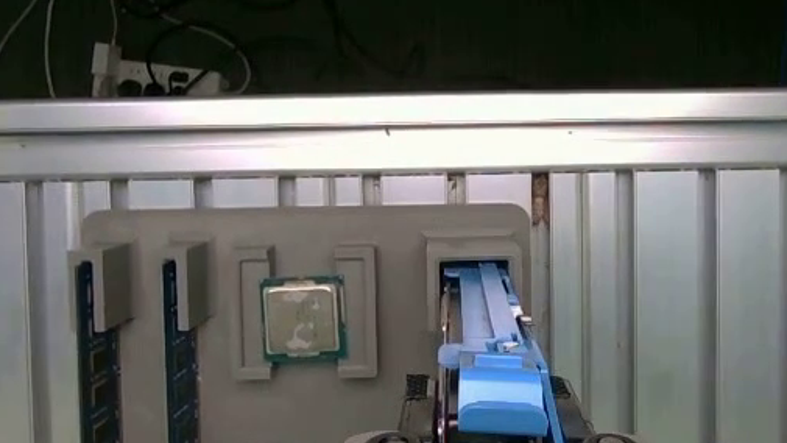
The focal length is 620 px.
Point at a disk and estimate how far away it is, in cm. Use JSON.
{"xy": [487, 320], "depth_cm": 18.4}
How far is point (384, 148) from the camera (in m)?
0.292
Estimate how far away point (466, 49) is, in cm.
112.6
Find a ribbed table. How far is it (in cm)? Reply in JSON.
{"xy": [737, 251], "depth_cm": 29.6}
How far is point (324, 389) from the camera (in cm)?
28.5
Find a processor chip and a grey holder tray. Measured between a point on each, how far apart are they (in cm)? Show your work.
Processor chip: pixel (303, 320), depth: about 27.2 cm
Grey holder tray: pixel (271, 234), depth: about 28.2 cm
Offset in the image plane: about 4.0 cm
Depth offset = 28.2 - 27.2 = 1.0 cm
Distance = sqrt(offset in the image plane^2 + depth offset^2) = sqrt(4.0^2 + 1.0^2) = 4.1 cm
